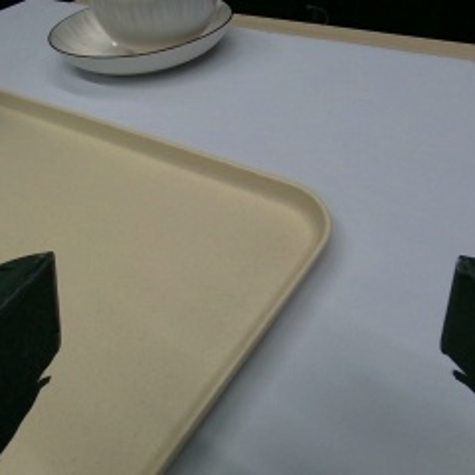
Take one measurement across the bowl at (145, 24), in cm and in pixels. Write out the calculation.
Actual span: about 10.0 cm
Opposite edges: (99, 25), (206, 25)
Span in the image = 206 - 99 = 107 px
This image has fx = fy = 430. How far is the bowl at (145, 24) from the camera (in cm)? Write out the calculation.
Distance = focal length * actual span / span in the image = 430 * 10.0 / 107 = 40.2 cm
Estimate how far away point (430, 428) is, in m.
0.157
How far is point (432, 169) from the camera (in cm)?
26.2
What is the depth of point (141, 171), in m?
0.283
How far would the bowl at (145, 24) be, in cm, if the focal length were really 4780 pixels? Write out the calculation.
Distance = focal length * actual span / span in the image = 4780 * 10.0 / 107 = 446.7 cm
